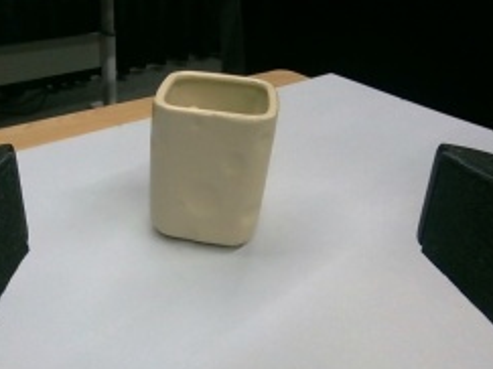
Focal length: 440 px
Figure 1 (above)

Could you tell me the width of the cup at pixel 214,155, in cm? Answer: roughly 8.0 centimeters
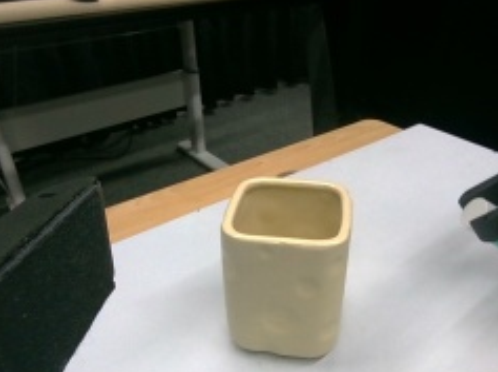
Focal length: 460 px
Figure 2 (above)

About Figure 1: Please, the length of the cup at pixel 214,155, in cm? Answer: roughly 12.8 centimeters
